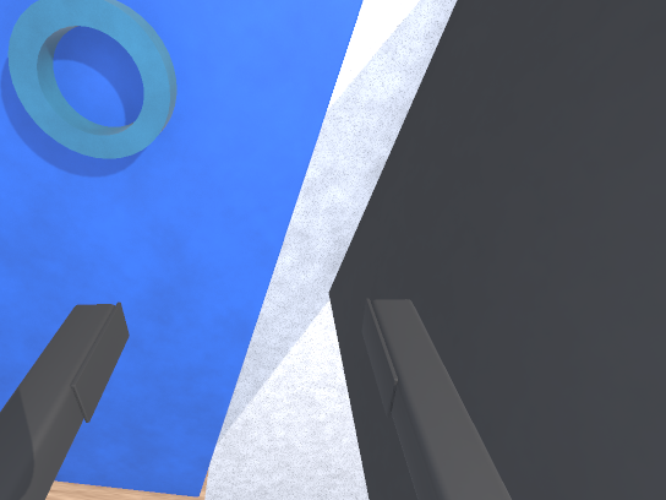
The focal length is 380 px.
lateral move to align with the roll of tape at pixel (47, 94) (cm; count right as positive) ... -16.2
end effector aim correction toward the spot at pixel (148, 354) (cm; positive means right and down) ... [-14.5, 27.3]
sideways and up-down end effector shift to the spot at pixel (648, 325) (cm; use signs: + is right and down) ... [35.0, 15.9]
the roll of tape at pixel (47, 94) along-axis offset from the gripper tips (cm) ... 21.4
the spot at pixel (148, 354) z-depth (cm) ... 46.7
